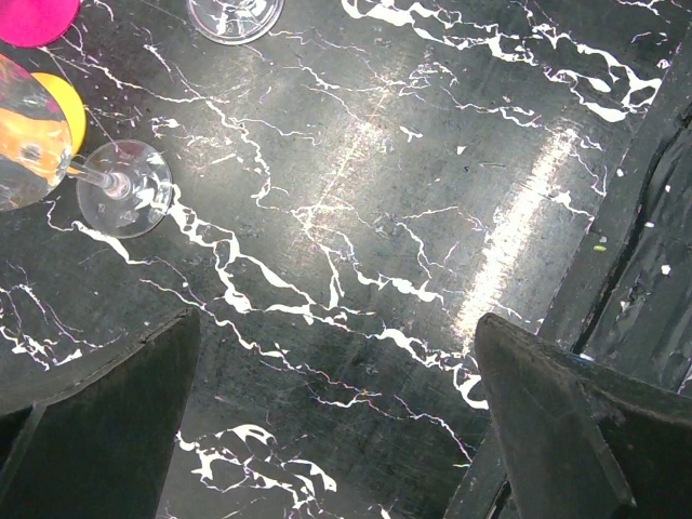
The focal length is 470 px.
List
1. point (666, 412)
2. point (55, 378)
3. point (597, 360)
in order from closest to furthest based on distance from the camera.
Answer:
point (666, 412) < point (55, 378) < point (597, 360)

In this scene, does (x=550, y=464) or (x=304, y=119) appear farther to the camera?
(x=304, y=119)

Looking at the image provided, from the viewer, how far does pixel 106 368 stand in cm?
9.3

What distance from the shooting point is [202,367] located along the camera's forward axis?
12.37 inches

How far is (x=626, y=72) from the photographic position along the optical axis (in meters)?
0.306

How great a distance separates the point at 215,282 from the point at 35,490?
0.824ft

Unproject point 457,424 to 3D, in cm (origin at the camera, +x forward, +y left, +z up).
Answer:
(30.2, -7.3, -10.7)

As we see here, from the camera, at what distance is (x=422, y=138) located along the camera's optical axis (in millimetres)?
312

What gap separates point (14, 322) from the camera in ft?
1.061

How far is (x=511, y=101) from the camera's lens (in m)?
0.310

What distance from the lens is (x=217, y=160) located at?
320 millimetres

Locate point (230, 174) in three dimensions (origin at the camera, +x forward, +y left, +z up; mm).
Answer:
(319, 79, 58)

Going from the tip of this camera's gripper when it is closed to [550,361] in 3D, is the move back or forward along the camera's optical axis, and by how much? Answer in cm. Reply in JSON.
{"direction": "back", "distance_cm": 5.0}

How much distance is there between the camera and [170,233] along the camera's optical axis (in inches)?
12.59

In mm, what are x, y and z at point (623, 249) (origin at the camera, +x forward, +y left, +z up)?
(304, -181, 7)

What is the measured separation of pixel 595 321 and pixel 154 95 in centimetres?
33.6

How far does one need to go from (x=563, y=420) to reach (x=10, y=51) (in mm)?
416

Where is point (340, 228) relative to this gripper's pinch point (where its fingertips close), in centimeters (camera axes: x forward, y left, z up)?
(16.4, 0.1, 4.0)

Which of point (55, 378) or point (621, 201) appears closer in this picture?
point (55, 378)

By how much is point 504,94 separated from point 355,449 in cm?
25.4

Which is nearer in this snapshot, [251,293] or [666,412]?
[666,412]

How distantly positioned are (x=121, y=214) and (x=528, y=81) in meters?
0.289

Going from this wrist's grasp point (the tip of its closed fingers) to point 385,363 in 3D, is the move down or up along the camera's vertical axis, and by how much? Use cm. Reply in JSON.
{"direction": "down", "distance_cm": 4.9}

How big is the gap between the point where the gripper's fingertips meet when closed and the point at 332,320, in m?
0.163

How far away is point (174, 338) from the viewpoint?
0.418ft

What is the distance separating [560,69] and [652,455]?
0.999ft

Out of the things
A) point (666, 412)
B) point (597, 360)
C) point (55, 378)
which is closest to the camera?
point (666, 412)
